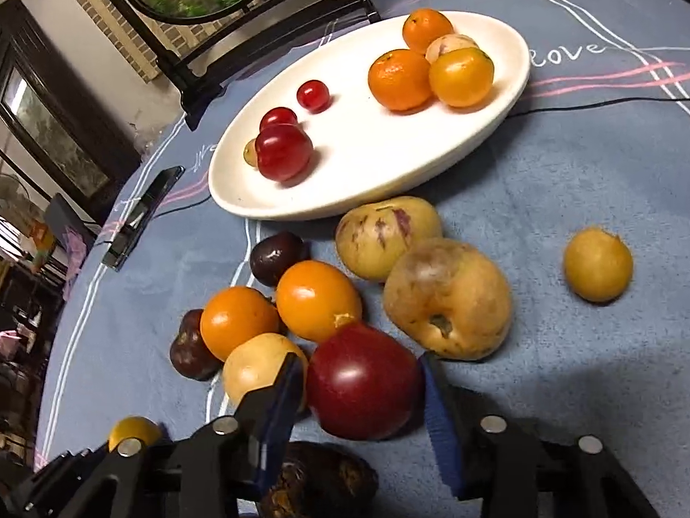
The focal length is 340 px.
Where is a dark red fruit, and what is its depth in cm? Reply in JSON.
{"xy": [363, 382], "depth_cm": 9.7}
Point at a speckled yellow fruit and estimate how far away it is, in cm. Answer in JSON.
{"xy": [390, 236], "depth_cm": 12.4}
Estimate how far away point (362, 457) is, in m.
0.117
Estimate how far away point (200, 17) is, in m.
0.373
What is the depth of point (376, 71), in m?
0.192
